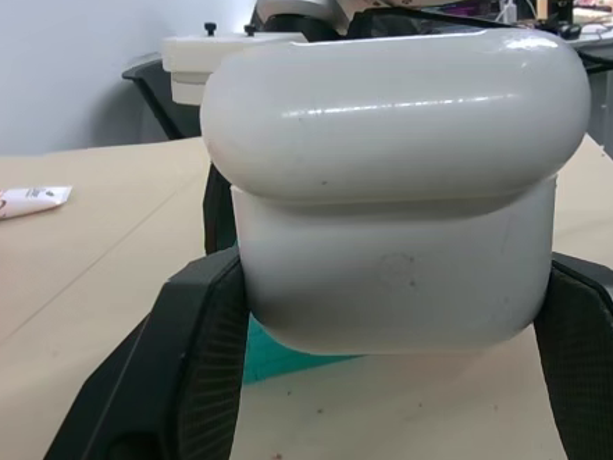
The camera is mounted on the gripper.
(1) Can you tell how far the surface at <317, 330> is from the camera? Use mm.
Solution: It's roughly 90 millimetres from the lens.
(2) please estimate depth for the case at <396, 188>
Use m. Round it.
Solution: Depth: 0.08 metres.
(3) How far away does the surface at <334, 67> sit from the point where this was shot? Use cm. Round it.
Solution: Approximately 8 centimetres.
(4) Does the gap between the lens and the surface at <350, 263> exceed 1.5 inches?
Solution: Yes
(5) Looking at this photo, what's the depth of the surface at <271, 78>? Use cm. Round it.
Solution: Approximately 8 centimetres.
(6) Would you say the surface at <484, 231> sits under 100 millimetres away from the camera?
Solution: Yes
